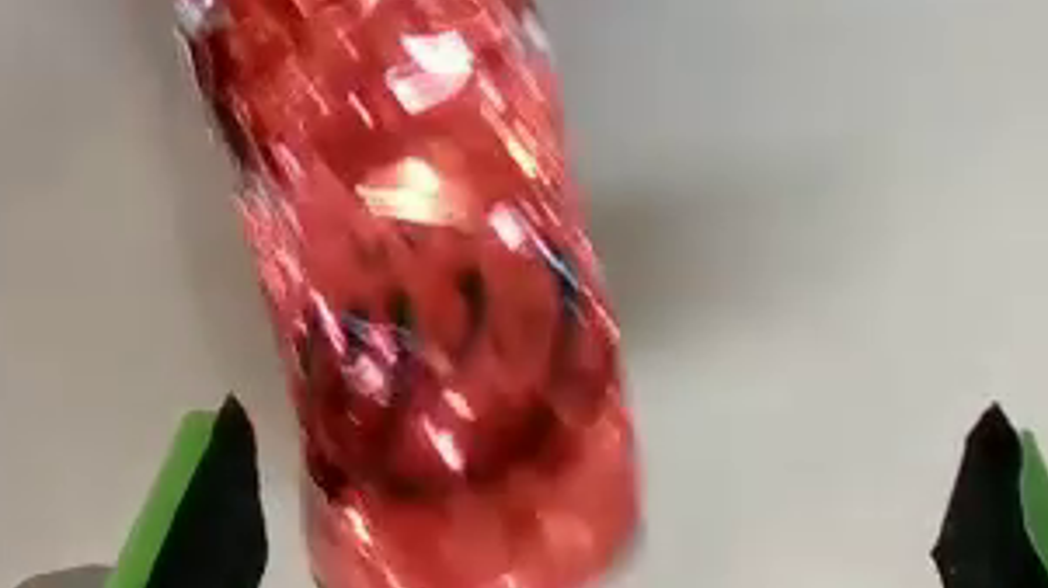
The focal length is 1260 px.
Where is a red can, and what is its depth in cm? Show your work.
Pixel: (388, 248)
Opposite edges: (239, 190), (559, 94)
Apparent size = sqrt((559 - 239)**2 + (190 - 94)**2) = 334 px
True size ~ 4.2 cm
Distance from the camera = focal length * true size / apparent size = 1260 * 4.2 / 334 = 15.8 cm
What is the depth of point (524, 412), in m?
0.161
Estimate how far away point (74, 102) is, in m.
0.187
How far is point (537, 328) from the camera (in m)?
0.161
